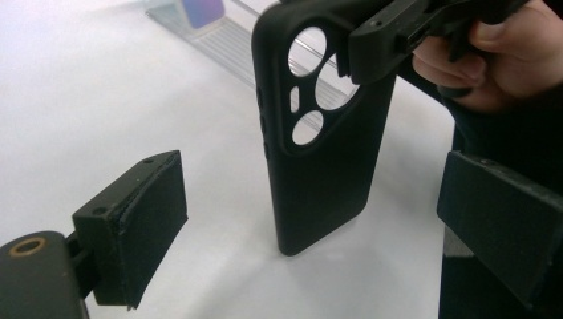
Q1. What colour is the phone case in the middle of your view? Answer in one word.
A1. Black

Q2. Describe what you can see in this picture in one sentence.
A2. A black phone case with camera cutouts is upright on a white surface between two dark gripper jaws, with a hand holding another black gripper-like device at the upper right and a clear, ridged object behind.

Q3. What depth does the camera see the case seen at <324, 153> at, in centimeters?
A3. Around 15.7 cm.

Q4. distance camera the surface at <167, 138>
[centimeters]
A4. It's 23.6 cm away.

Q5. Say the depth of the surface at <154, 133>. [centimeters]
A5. 23.4 cm.

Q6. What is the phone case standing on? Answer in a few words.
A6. A white surface

